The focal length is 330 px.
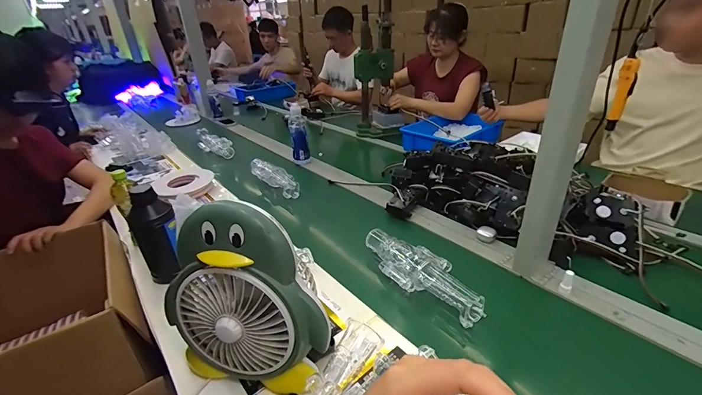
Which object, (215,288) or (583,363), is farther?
(583,363)

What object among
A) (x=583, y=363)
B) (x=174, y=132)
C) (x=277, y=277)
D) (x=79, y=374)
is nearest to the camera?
(x=277, y=277)

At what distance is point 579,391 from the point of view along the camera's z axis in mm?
720

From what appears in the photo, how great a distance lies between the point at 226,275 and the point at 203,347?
148 millimetres

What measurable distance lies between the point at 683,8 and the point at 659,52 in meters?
0.182

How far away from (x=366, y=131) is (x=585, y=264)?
1.059m

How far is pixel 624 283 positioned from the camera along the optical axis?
26.80 inches

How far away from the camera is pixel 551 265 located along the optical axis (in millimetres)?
732

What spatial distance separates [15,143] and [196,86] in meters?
1.471

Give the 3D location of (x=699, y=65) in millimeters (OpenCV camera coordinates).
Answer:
(1122, -424, 1072)

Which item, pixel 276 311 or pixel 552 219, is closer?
pixel 276 311

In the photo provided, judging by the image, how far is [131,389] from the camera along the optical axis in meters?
0.658

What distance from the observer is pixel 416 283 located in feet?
2.235

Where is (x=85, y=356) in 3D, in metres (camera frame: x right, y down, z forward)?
(-0.487, 0.293, 0.612)

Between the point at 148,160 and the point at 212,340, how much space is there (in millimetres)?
1262

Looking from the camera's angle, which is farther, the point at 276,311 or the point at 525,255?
the point at 525,255

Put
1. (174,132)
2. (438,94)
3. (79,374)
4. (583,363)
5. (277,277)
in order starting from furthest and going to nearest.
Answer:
(174,132) > (438,94) > (583,363) > (79,374) > (277,277)

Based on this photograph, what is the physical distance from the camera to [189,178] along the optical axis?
117.5cm

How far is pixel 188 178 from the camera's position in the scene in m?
1.178

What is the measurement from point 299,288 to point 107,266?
0.711 metres

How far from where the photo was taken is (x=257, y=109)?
2310 mm

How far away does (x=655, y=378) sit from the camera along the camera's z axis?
0.650m

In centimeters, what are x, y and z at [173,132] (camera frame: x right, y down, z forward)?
(-108.7, -39.6, 203.7)
